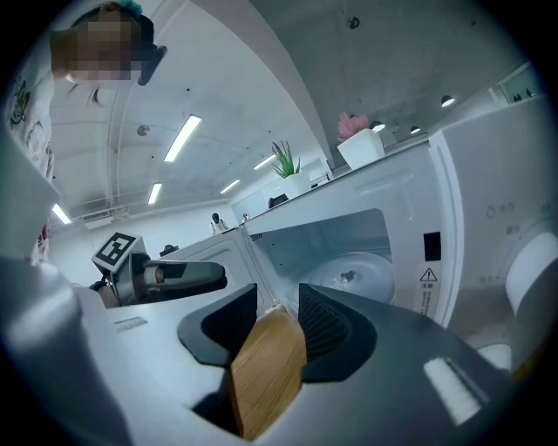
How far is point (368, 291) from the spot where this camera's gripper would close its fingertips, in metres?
0.220

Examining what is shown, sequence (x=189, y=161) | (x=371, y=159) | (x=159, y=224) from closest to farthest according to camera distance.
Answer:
(x=371, y=159)
(x=189, y=161)
(x=159, y=224)

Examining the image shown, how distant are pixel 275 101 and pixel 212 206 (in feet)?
14.594

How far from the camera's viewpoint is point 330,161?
167.69 inches

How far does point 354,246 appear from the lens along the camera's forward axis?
390mm

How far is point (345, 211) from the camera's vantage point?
0.350 feet

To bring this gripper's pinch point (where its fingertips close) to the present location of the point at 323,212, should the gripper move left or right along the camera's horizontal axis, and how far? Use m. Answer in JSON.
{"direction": "right", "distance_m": 0.051}

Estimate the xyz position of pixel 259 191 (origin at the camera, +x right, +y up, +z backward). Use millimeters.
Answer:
(-796, 1138, -5188)

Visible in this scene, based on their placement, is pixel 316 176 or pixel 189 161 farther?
pixel 316 176

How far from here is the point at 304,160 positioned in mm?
4663

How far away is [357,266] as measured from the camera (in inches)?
11.66

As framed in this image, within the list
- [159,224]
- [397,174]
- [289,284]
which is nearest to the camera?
[397,174]

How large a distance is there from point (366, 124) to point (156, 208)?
550.5cm

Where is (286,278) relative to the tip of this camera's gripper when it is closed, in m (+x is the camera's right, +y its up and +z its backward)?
(0.027, -0.113, -0.245)

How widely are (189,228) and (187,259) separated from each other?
5089 mm

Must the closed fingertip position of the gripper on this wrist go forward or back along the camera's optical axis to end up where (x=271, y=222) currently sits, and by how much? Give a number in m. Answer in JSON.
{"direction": "forward", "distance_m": 0.101}

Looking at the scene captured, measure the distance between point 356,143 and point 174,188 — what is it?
5117 mm

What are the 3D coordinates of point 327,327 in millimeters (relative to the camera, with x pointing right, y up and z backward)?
(29, -64, -62)

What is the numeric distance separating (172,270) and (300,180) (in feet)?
0.838

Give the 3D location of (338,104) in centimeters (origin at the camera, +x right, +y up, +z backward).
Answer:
(146.0, 281.4, -245.8)

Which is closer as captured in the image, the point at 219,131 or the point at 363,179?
the point at 363,179

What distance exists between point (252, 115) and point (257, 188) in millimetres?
3000

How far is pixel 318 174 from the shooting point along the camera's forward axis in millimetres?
4609

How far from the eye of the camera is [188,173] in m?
3.422

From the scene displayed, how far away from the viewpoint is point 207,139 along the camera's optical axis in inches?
104.38

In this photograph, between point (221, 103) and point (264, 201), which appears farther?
point (264, 201)

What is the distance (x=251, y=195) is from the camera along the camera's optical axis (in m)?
5.304
